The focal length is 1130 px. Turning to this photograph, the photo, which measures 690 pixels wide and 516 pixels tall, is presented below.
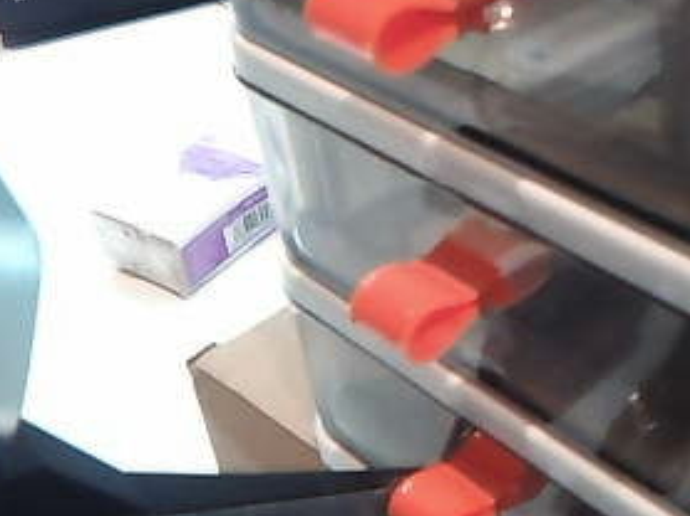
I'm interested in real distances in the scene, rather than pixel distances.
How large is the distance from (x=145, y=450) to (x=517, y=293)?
10.07 inches

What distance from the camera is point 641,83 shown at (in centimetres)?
14.3

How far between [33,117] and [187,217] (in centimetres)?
19.0

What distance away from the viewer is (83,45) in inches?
27.34

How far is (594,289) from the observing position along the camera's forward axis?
16.5 cm

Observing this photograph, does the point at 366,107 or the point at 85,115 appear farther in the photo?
the point at 85,115

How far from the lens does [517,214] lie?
0.16 meters

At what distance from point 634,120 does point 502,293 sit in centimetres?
4.5

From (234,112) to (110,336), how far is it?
18.1 cm

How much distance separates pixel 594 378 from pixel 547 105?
4.4 centimetres

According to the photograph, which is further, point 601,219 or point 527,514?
point 527,514

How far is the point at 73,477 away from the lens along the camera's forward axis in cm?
20.0

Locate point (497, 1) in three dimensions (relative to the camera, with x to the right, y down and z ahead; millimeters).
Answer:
(21, -35, 157)

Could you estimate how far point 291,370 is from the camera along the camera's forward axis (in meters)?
0.29

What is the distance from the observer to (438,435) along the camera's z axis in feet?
0.72

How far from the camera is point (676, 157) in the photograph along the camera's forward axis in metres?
0.14

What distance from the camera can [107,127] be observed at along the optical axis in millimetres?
609

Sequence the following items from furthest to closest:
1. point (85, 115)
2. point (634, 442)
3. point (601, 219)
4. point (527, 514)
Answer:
point (85, 115)
point (527, 514)
point (634, 442)
point (601, 219)

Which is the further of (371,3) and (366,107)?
(366,107)

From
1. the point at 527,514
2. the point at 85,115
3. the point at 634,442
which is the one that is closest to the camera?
the point at 634,442

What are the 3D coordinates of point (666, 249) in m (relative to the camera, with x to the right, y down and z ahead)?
(0.042, -0.001, 0.143)

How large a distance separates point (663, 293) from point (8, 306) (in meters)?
0.08

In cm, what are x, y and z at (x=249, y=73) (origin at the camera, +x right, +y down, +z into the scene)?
(-1.6, -3.2, 20.6)
